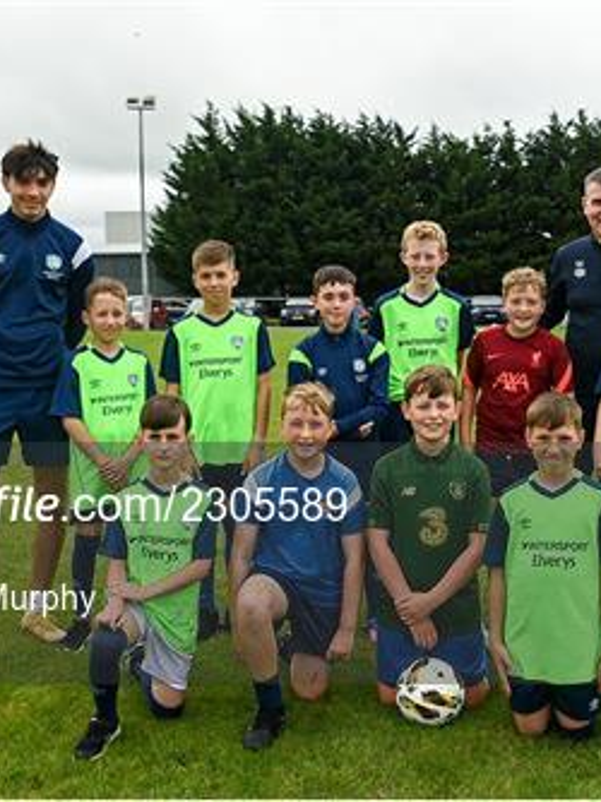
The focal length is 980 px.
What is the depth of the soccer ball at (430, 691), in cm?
372.9
